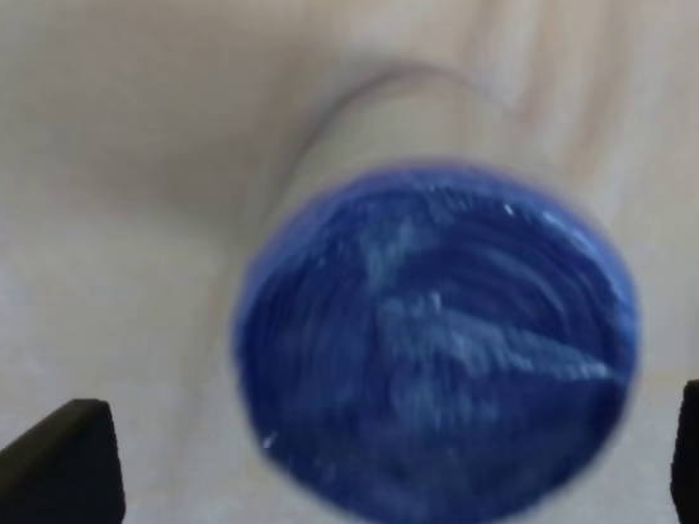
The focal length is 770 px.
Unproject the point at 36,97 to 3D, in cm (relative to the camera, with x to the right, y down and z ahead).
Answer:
(-8.6, -4.6, 21.9)

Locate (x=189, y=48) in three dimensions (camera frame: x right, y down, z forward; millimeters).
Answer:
(-43, -58, 214)

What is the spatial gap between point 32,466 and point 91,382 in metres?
0.158

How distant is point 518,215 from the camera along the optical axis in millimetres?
112

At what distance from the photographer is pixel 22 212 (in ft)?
0.755

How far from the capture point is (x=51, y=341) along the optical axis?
243mm

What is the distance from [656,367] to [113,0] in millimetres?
193

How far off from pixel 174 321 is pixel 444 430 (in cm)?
13.7

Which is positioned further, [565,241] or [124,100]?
[124,100]

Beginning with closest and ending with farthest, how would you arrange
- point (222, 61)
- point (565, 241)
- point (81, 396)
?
point (565, 241) → point (222, 61) → point (81, 396)

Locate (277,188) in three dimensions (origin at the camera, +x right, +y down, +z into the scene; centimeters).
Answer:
(-2.1, -2.1, 22.7)

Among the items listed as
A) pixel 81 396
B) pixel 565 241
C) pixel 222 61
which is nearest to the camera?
pixel 565 241

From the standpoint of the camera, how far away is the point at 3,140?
223 millimetres

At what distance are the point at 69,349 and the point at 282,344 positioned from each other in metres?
0.148

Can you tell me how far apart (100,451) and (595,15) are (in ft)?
0.554

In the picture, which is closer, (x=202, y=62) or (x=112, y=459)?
(x=112, y=459)

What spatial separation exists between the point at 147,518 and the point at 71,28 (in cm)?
15.7

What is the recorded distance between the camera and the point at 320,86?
217 millimetres

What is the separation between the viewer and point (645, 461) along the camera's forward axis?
10.01 inches

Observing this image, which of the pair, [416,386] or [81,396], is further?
[81,396]

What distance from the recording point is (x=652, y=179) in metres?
0.224

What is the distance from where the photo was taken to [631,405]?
248 millimetres

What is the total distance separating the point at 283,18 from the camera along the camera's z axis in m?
0.211
